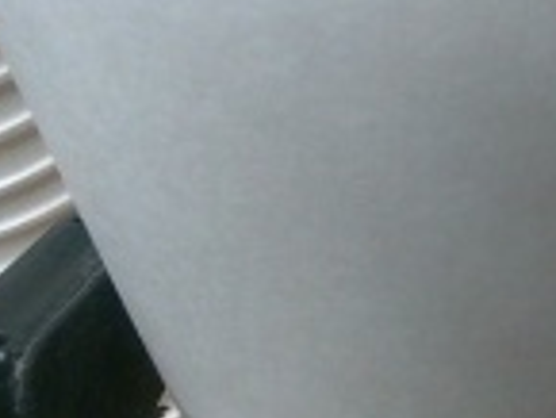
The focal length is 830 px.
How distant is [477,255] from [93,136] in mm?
27

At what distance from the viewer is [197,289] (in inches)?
2.46

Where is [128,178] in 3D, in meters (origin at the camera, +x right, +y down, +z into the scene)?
(-0.010, -0.002, 0.060)

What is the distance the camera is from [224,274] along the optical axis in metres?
0.060

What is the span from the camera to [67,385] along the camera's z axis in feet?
0.245

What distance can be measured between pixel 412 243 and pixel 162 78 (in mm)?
18

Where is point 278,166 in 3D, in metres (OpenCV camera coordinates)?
(0.000, -0.003, 0.052)

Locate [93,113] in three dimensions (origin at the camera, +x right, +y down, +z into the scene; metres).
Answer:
(-0.012, -0.006, 0.058)

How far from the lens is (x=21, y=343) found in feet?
0.230

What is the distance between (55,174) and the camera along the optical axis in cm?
23.3

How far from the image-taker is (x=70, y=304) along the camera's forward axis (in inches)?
2.97

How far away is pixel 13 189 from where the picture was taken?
227mm

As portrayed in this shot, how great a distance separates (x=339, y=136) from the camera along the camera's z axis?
49 mm

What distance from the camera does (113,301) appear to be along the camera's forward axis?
82 mm
